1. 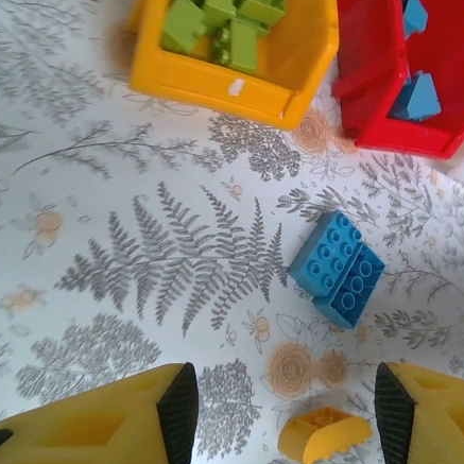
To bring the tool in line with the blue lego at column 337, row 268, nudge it right.
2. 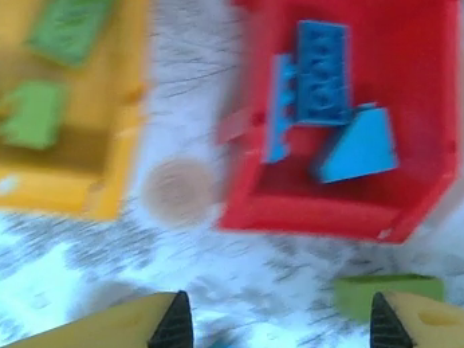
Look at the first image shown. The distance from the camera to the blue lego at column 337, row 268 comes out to 32.2 cm.
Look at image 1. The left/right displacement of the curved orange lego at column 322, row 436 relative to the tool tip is 2.8 cm to the right.
